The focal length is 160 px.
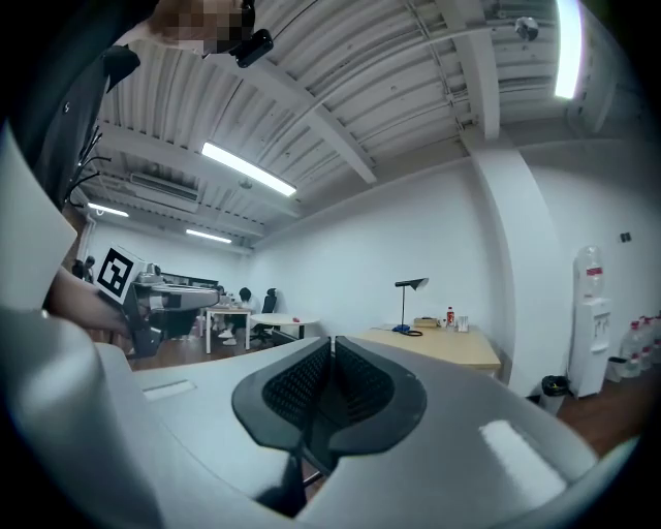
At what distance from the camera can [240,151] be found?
5.994 feet

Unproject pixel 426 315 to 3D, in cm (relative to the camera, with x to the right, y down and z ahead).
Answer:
(103.2, 63.2, 155.4)

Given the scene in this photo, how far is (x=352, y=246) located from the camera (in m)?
2.36

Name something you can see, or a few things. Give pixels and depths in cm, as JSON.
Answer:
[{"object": "table", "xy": [439, 347], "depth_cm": 79.3}]

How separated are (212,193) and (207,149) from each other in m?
2.12

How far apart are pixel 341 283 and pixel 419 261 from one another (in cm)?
117.9

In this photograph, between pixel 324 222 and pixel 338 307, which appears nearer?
pixel 338 307

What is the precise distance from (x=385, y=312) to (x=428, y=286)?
0.61 meters

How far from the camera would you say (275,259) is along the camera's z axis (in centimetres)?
379.9

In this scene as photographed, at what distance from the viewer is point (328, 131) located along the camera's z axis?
139.6 centimetres

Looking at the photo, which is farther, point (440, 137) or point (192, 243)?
point (192, 243)

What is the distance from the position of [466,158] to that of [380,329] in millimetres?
2254

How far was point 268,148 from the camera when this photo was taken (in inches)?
72.58

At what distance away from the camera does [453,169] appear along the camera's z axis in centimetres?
152.6

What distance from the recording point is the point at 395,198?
2.02 meters

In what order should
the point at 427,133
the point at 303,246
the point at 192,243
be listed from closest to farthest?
the point at 427,133, the point at 303,246, the point at 192,243

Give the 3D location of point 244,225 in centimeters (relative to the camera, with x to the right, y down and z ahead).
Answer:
(-249.2, -93.6, 391.5)

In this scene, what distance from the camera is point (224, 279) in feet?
15.37
